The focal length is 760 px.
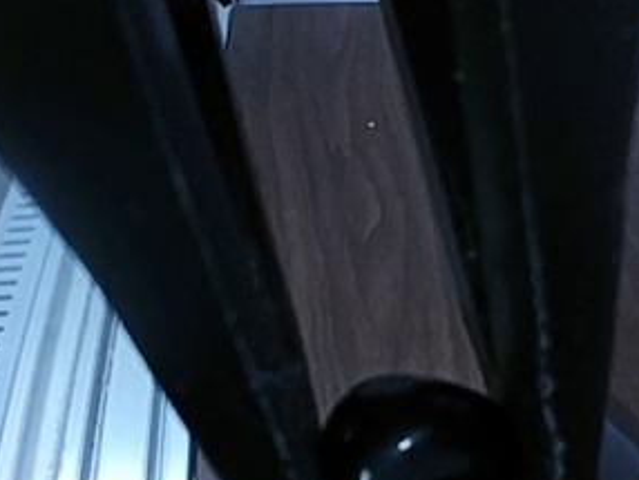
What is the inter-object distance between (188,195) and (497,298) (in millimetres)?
23

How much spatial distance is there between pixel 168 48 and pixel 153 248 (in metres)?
0.012

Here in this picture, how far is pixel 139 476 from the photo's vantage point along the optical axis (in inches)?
11.85

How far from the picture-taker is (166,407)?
12.91 inches

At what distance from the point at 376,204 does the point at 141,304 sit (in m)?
0.391

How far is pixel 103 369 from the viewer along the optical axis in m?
0.344

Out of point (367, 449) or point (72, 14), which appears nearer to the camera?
point (72, 14)

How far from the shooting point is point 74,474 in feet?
0.988

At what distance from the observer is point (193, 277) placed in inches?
1.88

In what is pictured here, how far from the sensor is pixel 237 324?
50 mm

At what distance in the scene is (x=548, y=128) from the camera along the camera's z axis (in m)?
0.045

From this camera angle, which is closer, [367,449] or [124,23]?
[124,23]

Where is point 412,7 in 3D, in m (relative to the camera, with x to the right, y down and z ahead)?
(0.010, -0.025, 0.079)

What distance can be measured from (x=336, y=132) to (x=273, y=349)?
1.469ft

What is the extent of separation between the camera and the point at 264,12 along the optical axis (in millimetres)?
635

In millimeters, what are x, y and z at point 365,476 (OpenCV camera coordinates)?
(4, 19, 60)

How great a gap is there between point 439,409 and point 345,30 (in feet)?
1.887

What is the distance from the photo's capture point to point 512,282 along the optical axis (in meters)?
0.051

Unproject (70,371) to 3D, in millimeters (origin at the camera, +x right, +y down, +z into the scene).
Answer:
(-118, 61, 343)
